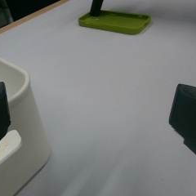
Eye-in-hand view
Which one is more distant from the lens: point <93, 166> or the case @ <116, 22>?
[A] the case @ <116, 22>
[B] point <93, 166>

[A] the case @ <116, 22>

I'm wondering how far the bin @ <14, 73> is from the case @ <116, 22>.
[A] 0.179 m
[B] 0.334 m
[C] 0.096 m

[B] 0.334 m

whats closer to the camera point <34, 30> or the bin @ <14, 73>
[A] the bin @ <14, 73>
[B] point <34, 30>

[A] the bin @ <14, 73>

What depth does the camera see point <126, 130> at?
[A] 0.454 m
[B] 0.298 m
[C] 0.196 m

[C] 0.196 m

Would you say point <115, 59> or point <192, 27> is farther from the camera?
[A] point <192, 27>
[B] point <115, 59>

[A] point <192, 27>

Compute the depth of point <55, 48> in camera coordinates.
[A] 0.553 m
[B] 0.214 m
[C] 0.344 m
[D] 0.133 m

[C] 0.344 m

How far is point <71, 127> from me, looking through this camera?
[A] 0.335 m
[B] 0.121 m
[C] 0.201 m

[C] 0.201 m

Please estimate how far point <192, 27> lies from point <71, 127>.
[A] 0.163 m
[B] 0.230 m
[C] 0.324 m

[C] 0.324 m

